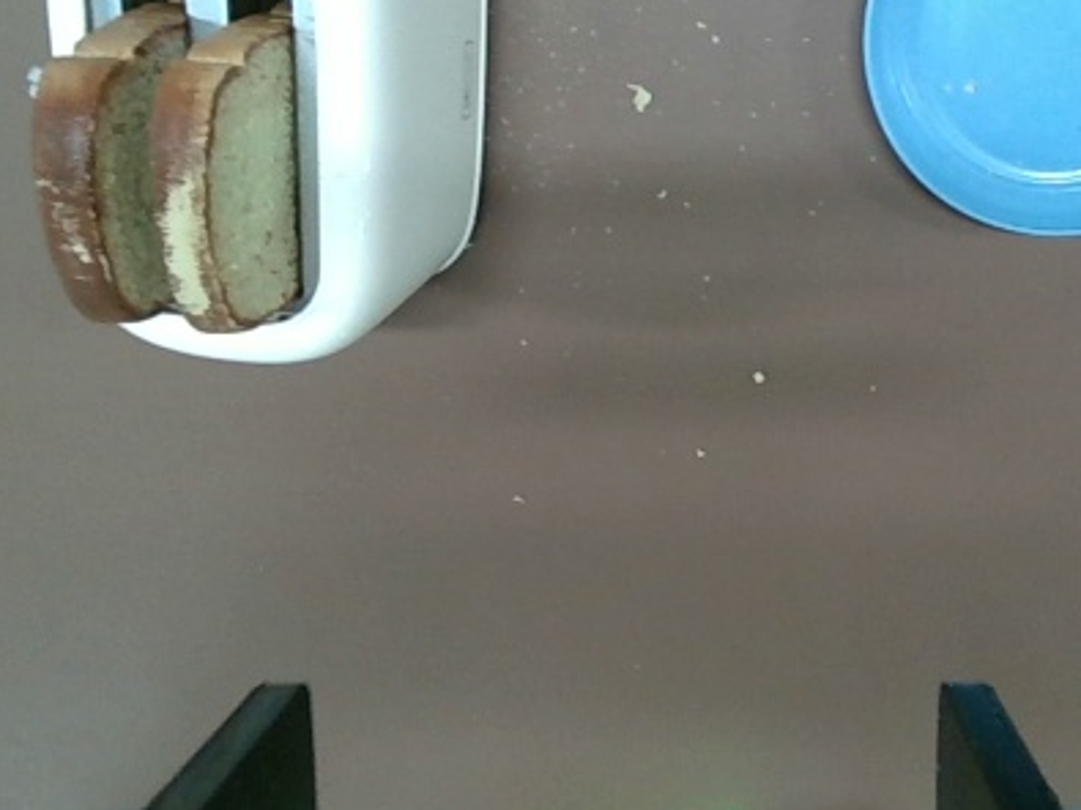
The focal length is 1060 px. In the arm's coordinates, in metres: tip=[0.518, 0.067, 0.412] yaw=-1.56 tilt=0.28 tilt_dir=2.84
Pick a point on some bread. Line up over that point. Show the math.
Bread: pixel (94, 94)
Where the gripper would land: (743, 144)
Error right in the picture ≈ -0.201 m
Error up in the picture ≈ 0.064 m
Picture right, in the arm's axes = (cos(yaw), sin(yaw)) = (cos(-1.56), sin(-1.56)) = (0.011, -1.000)
Picture up, in the arm's axes = (-sin(yaw), cos(yaw)) = (1.000, 0.011)
Move = error right · picture right + error up · picture up = -0.201 · (0.011, -1.000) + 0.064 · (1.000, 0.011) = (0.062, 0.202) m
Goal = tip + move = (0.518, 0.067) + (0.062, 0.202) = (0.580, 0.269) m
Distance to move = √(0.062² + 0.202²) = 0.211 m
Already lined up (within 0.02 m)? 0.211 ≥ 0.02, so no
